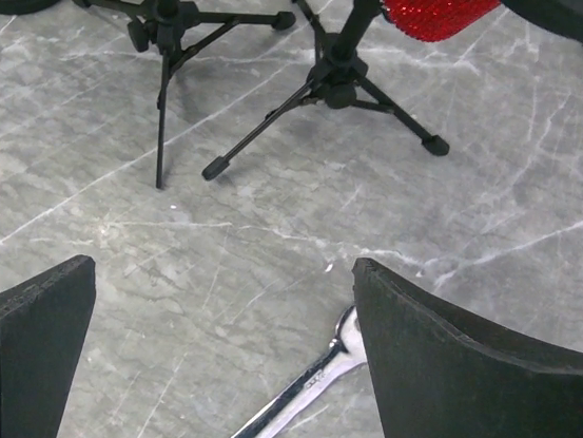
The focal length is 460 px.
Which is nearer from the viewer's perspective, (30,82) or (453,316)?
(453,316)

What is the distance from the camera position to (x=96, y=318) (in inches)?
12.65

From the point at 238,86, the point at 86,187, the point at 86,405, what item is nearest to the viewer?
the point at 86,405

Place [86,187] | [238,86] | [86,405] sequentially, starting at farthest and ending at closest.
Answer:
1. [238,86]
2. [86,187]
3. [86,405]

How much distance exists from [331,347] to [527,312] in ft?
0.528

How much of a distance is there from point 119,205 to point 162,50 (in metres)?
0.121

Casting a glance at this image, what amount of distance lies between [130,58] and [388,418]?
354 mm

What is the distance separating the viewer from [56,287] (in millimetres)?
113

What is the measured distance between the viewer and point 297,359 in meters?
0.341

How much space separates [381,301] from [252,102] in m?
0.293

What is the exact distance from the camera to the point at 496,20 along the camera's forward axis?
446 mm

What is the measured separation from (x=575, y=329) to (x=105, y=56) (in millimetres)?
441

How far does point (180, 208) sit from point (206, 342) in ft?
0.339

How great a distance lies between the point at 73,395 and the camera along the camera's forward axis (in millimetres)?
307

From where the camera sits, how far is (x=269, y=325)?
34.3 centimetres

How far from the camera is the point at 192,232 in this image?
34.8 centimetres

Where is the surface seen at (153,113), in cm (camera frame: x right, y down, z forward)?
(-11.4, -8.7, 36.5)

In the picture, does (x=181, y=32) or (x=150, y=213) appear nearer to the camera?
(x=181, y=32)

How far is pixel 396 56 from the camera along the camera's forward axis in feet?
1.372

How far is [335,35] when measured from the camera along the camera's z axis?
32.6 cm

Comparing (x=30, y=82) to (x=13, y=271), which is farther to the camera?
(x=30, y=82)

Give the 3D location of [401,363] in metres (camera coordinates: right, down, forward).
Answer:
(0.024, 0.032, 0.107)

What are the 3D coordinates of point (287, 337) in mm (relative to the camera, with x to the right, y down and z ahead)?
(-4, 87, 343)
